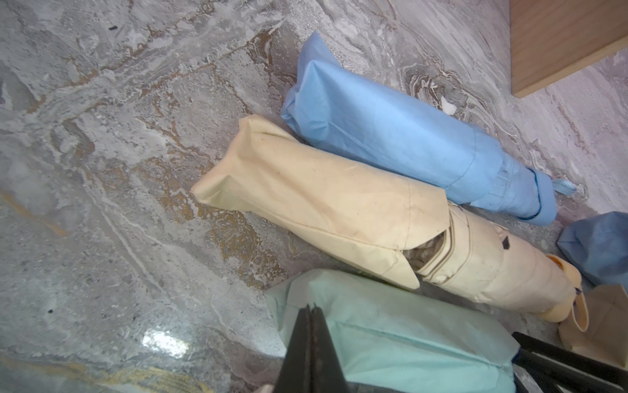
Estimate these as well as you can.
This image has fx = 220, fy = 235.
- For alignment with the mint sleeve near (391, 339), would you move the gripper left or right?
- right
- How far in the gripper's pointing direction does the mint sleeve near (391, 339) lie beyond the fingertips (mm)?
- about 11 millimeters
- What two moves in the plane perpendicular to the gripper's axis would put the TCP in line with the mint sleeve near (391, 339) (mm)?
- 44 millimeters to the right and 33 millimeters down
